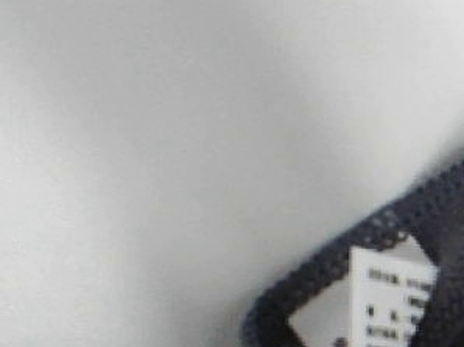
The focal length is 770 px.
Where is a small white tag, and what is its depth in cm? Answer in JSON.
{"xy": [323, 324], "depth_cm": 11.9}
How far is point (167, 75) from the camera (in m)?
0.12
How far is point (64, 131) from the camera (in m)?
0.12
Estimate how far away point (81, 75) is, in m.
0.12
